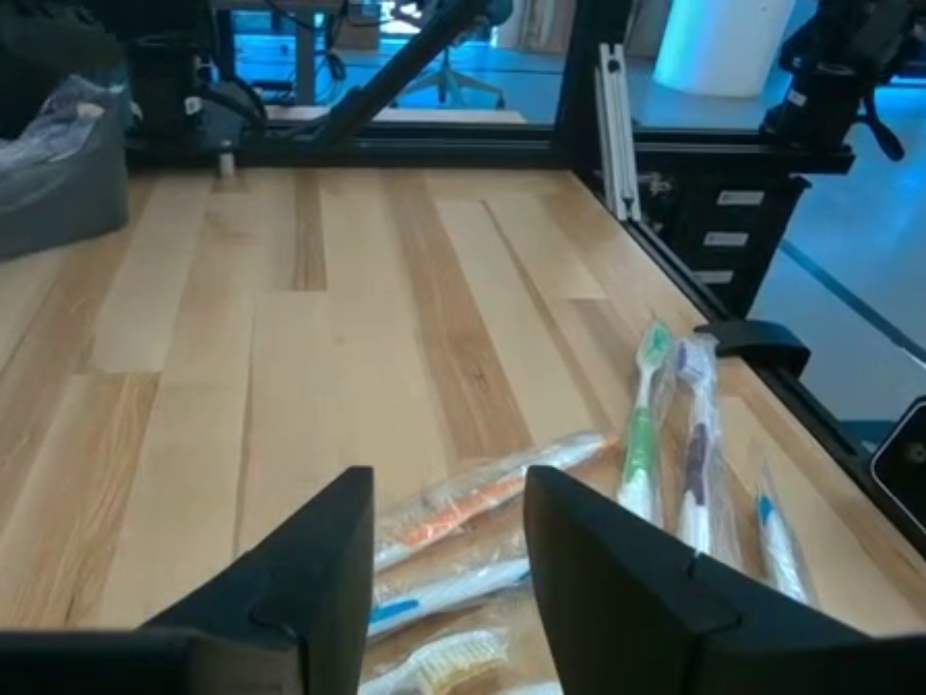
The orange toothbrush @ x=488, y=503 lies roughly 7 inches from the fingertips.
